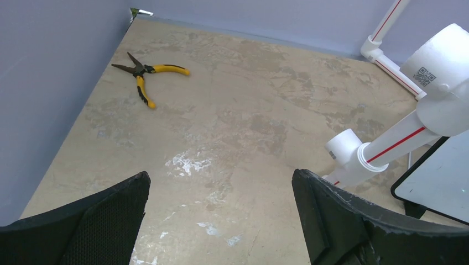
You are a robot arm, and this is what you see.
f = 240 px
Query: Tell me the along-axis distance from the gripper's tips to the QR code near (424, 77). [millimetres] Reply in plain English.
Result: Estimated 48 mm.
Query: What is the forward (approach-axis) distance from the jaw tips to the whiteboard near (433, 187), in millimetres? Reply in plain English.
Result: Something like 101 mm.
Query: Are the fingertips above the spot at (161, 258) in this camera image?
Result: Yes.
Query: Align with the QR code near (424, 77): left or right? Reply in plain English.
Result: Should be right.
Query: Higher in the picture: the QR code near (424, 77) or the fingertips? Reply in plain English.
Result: The QR code near (424, 77) is higher in the picture.
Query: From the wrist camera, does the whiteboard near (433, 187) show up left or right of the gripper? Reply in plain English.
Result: Right, no doubt.
